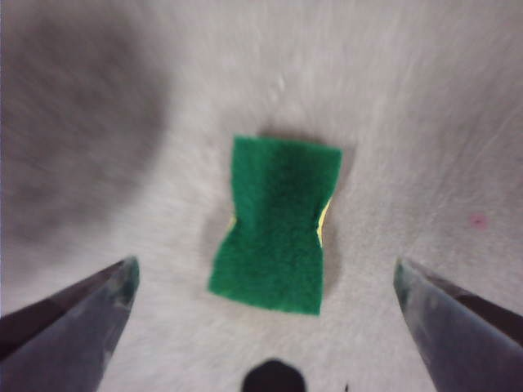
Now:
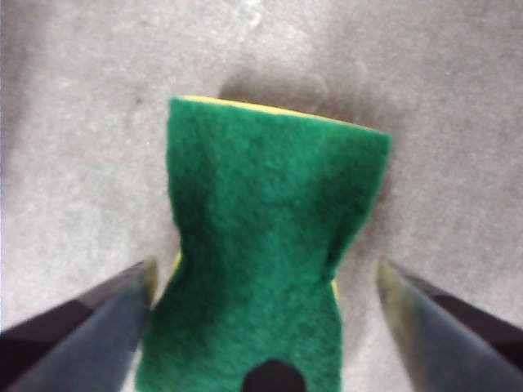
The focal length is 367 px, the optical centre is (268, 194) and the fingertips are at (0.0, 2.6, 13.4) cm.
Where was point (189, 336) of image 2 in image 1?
[239, 255]
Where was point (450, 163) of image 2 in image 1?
[385, 172]
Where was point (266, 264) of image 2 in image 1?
[281, 213]
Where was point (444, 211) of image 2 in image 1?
[383, 198]
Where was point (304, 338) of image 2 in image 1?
[301, 256]
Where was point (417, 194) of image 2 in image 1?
[367, 189]
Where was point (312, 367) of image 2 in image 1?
[306, 271]
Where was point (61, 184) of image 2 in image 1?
[165, 190]
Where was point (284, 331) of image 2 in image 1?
[290, 250]
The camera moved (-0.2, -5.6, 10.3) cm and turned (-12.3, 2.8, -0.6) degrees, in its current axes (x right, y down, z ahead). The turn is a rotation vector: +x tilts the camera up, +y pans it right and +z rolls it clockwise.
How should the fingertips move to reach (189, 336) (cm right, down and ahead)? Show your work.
Match in image 1: (239, 255)
Lens distortion: small
With the camera's turn undone = (239, 255) rotated by (12.3, -2.8, 0.6) degrees = (221, 175)
Shift in y = 175 - 336 = -161 px
Pixels from centre = 175 - 194 = -19 px
Depth = (focal length * move down - pixels from centre * move ahead) / shift = (367 * (-5.6) - (-19) * 10.3) / (-161) = (-2055.2 - (-195.7)) / (-161) = -1859.5 / (-161) = 11.5 cm
Right of the camera = (x - centre x) * depth / focal length = (189 - 268) * 11.5 / 367 = -2.5 cm
Down from the camera = (y - centre y) * depth / focal length = (336 - 194) * 11.5 / 367 = 4.4 cm
Offset = (right, down, depth) - fingertips = (-2.5, 4.4, 11.5) - (0.0, 2.6, 13.4) = (-2.5, 1.8, -1.9) cm
Between the fingers? maybe
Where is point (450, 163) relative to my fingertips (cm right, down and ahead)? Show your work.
Match in image 1: (385, 172)
Lens distortion: small
With the camera's turn undone = (385, 172) rotated by (12.3, -2.8, 0.6) degrees = (370, 93)
Shift in x = 370 - 450 = -80 px
Pixels from centre = 370 - 268 = 102 px
Depth = (focal length * move right - pixels from centre * move ahead) / shift = (367 * (-0.2) - 102 * 10.3) / (-80) = (-73.4 - 1050.6) / (-80) = -1124 / (-80) = 14.1 cm
Right of the camera = (x - centre x) * depth / focal length = (450 - 268) * 14.1 / 367 = 7.0 cm
Down from the camera = (y - centre y) * depth / focal length = (163 - 194) * 14.1 / 367 = -1.2 cm
Offset = (right, down, depth) - fingertips = (7.0, -1.2, 14.1) - (0.0, 2.6, 13.4) = (7.0, -3.8, 0.7) cm
Between the fingers? no
